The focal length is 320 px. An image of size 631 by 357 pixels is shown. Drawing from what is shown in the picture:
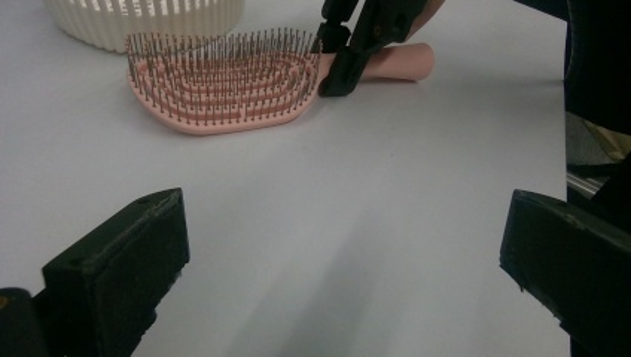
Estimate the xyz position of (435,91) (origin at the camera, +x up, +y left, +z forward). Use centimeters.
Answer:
(7.7, -10.5, 28.2)

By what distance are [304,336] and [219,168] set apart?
0.332 ft

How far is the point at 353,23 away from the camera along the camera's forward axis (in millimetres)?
329

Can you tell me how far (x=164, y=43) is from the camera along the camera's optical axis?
22.4cm

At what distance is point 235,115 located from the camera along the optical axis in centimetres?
20.4

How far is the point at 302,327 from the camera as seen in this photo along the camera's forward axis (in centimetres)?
14.2

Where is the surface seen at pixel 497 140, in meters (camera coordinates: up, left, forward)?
(0.030, -0.145, 0.256)

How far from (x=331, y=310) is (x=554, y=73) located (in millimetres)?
368

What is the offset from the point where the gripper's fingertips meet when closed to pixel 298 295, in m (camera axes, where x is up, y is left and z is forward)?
(-0.047, 0.018, 0.037)

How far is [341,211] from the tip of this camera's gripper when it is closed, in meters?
0.072

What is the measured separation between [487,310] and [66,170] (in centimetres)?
23.0

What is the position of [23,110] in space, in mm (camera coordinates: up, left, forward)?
(39, 169, 185)

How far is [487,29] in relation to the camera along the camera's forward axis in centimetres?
39.0

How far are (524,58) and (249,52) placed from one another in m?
0.309

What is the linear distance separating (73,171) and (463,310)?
21.3cm

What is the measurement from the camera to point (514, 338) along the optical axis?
6.21 inches

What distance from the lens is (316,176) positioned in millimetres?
197

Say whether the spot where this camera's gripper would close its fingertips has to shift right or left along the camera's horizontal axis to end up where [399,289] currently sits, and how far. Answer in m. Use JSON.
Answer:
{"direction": "right", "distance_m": 0.033}

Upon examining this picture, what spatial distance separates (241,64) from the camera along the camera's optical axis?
9.16 inches

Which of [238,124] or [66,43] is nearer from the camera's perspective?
[238,124]

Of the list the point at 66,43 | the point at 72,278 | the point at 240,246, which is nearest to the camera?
the point at 72,278

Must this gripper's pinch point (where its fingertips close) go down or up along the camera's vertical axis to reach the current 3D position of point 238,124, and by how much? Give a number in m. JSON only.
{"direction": "up", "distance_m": 0.042}

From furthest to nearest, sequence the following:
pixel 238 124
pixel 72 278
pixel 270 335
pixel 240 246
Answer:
pixel 238 124, pixel 240 246, pixel 270 335, pixel 72 278

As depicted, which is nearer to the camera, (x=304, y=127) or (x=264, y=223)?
(x=264, y=223)

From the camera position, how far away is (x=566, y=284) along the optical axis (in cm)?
6.9

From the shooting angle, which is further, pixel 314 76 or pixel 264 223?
pixel 314 76

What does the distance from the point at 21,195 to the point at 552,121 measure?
0.387 meters
